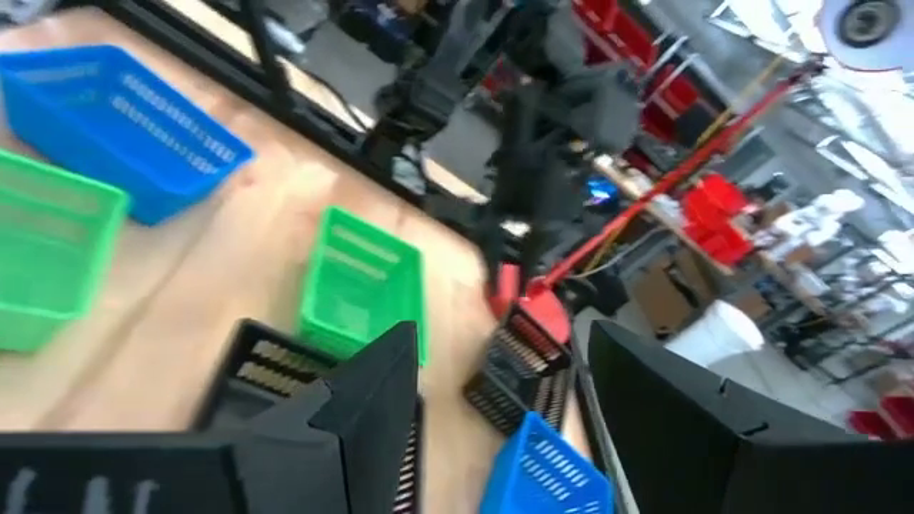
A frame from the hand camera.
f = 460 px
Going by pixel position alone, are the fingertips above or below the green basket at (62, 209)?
In the camera image, the fingertips are below the green basket at (62, 209).
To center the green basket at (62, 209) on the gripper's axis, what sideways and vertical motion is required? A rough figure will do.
To line the gripper up with the green basket at (62, 209) in its own frame, it should move 27 cm to the left and 2 cm down.
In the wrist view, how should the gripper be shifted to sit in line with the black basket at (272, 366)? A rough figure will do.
15 cm to the left and 13 cm down should do it.
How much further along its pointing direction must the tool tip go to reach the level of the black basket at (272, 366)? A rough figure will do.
19 cm from the fingertips.
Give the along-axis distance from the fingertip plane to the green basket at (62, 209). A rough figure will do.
Approx. 20 cm.
